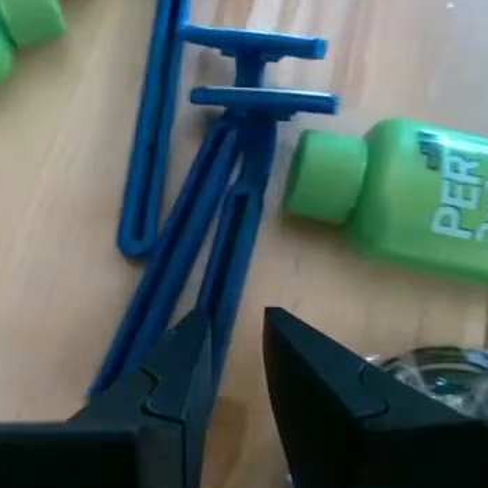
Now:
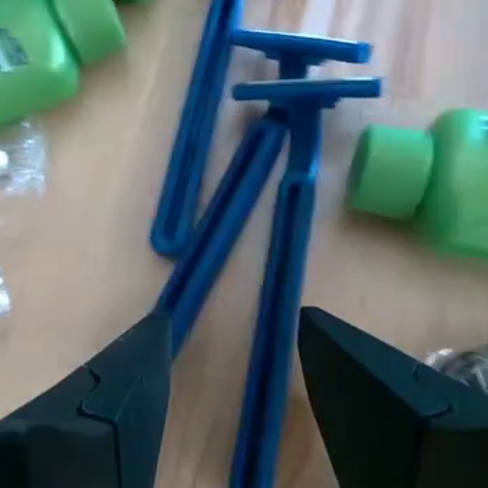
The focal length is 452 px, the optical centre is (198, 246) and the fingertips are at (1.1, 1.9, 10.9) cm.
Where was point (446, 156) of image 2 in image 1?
[380, 165]
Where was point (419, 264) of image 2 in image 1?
[351, 269]
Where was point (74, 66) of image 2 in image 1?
[7, 48]
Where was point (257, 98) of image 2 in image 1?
[215, 103]
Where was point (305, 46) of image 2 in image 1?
[261, 43]
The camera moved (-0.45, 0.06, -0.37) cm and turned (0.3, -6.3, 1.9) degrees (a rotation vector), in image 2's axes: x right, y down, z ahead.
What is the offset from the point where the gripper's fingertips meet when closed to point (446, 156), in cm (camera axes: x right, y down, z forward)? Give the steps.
Same point in image 1: (380, 165)
Lens distortion: small, but the shift is too small to rely on once the turn is undone
Depth by eye ≈ 10.0 cm
Right of the camera = (x − centre x) × depth ÷ focal length = (446 − 198) × 10.0 ÷ 452 = 5.5 cm
Down from the camera = (y − centre y) × depth ÷ focal length = (156 − 246) × 10.0 ÷ 452 = -2.0 cm
Offset = (right, down, depth) − fingertips = (5.5, -2.0, 10.0) − (1.1, 1.9, 10.9) = (4.4, -3.9, -0.9) cm
Between the fingers? no
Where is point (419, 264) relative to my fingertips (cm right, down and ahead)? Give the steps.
Same point in image 1: (351, 269)
Lens distortion: small
Without the rotation = (351, 269) rotated by (-0.3, 6.3, -1.9) degrees = (410, 266)
Shift in x = 410 − 419 = -9 px, too small to triangulate
Depth by eye ≈ 11.9 cm
Right of the camera = (x − centre x) × depth ÷ focal length = (419 − 198) × 11.9 ÷ 452 = 5.8 cm
Down from the camera = (y − centre y) × depth ÷ focal length = (264 − 246) × 11.9 ÷ 452 = 0.5 cm
Offset = (right, down, depth) − fingertips = (5.8, 0.5, 11.9) − (1.1, 1.9, 10.9) = (4.7, -1.4, 1.0) cm
Between the fingers? maybe
